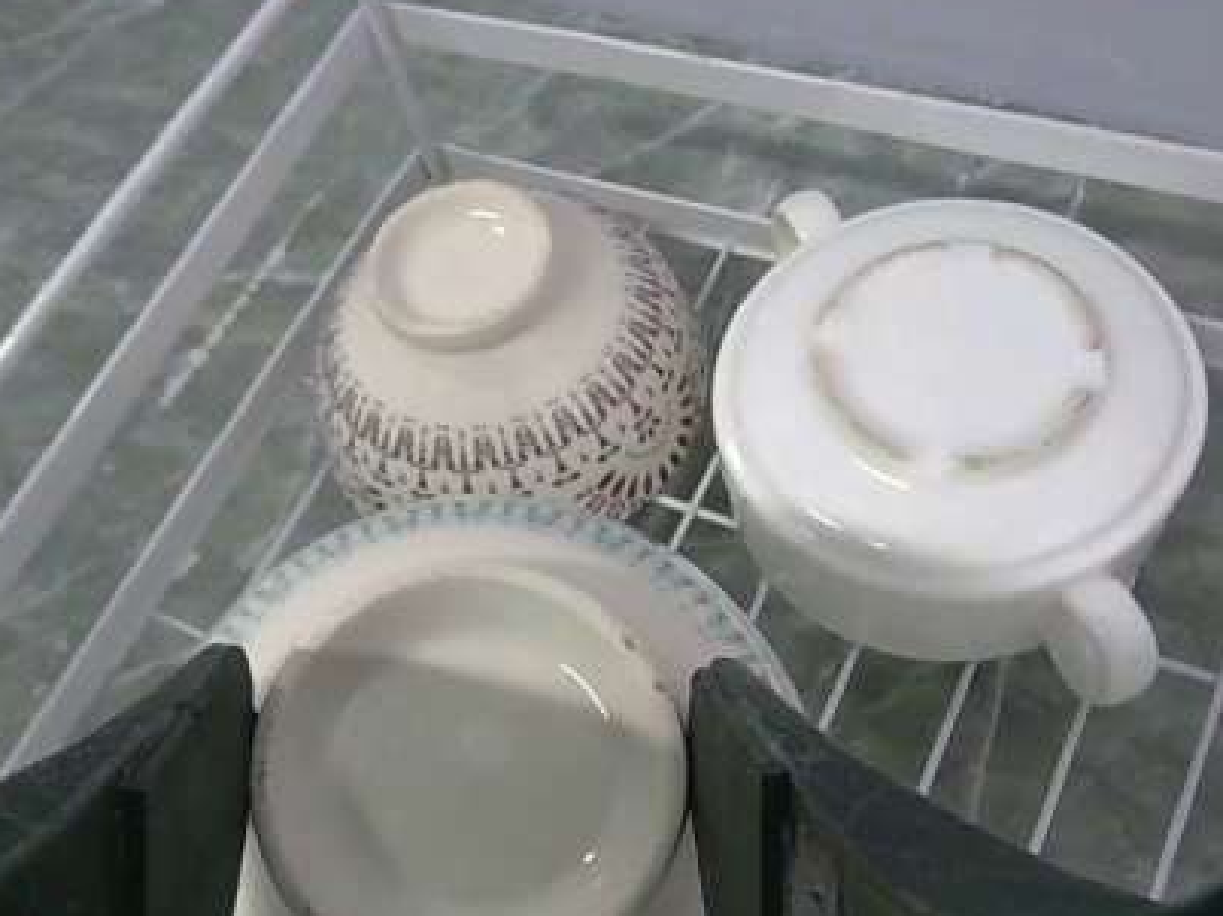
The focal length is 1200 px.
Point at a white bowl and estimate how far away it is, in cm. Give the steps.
Pixel: (960, 389)
Opposite edges: (716, 386), (1186, 480)
Apparent size = √((1186 − 716)² + (480 − 386)²) = 479 px
Physical size ≈ 10.3 cm
Distance = focal length × physical size ÷ apparent size = 1200 × 10.3 ÷ 479 = 25.8 cm
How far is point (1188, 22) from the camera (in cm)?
35.8
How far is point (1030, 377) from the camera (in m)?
0.26
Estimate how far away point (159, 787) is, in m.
0.10
